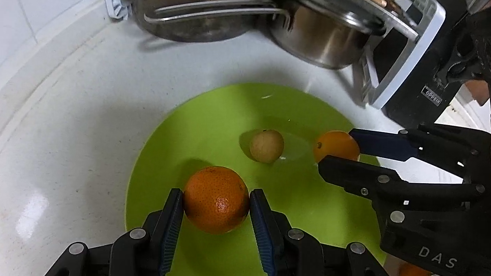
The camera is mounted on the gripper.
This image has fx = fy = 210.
Looking at the picture, what's the actual width of the small pale fruit at pixel (267, 143)? (Unit: mm)
Answer:
27 mm
